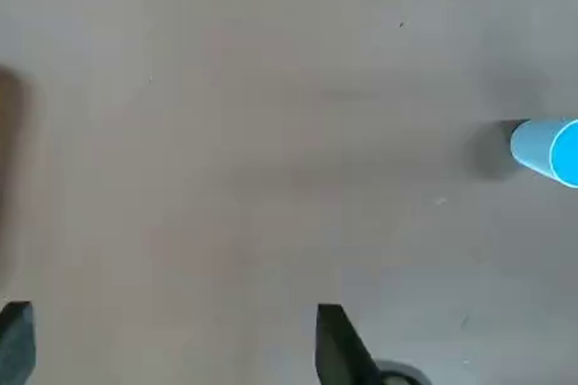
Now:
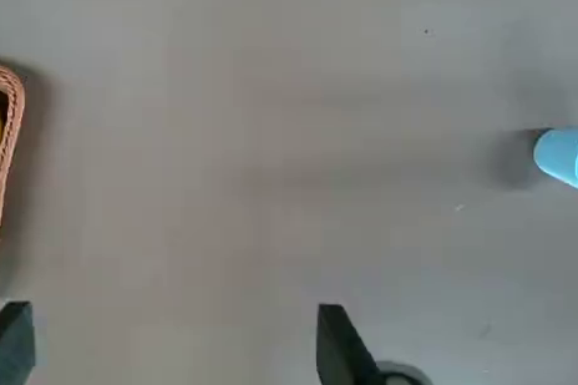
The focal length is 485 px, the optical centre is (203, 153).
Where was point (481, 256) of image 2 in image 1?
[461, 248]
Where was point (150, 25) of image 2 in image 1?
[124, 23]
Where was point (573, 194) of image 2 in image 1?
[550, 185]
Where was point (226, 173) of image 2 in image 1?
[204, 171]
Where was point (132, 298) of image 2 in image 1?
[113, 298]
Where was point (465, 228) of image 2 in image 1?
[444, 221]
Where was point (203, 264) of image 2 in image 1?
[184, 263]
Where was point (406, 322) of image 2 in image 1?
[388, 315]
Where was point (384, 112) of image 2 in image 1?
[361, 107]
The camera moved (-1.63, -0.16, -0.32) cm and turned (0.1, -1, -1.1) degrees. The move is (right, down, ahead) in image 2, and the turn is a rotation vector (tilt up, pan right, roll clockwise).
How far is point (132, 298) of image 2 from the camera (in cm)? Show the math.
Same point in image 1: (113, 298)
Lens distortion: small
Corrected for the turn = (113, 298) rotated by (-0.1, 1, 1.1) degrees = (119, 297)
Shift in x = 119 - 132 = -13 px
Pixels from centre = 119 - 203 = -84 px
Depth = (focal length × move right - pixels from centre × move ahead) / shift = (485 × (-1.63) - (-84) × (-0.32)) / (-13) = (-790.55 - 26.88) / (-13) = -817.43 / (-13) = 62.9 cm
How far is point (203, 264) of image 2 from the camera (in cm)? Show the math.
Same point in image 1: (184, 263)
Lens distortion: small
Corrected for the turn = (184, 263) rotated by (-0.1, 1, 1.1) degrees = (190, 264)
Shift in x = 190 - 203 = -13 px
Pixels from centre = 190 - 203 = -13 px
Depth = (focal length × move right - pixels from centre × move ahead) / shift = (485 × (-1.63) - (-13) × (-0.32)) / (-13) = (-790.55 - 4.16) / (-13) = -794.71 / (-13) = 61.1 cm
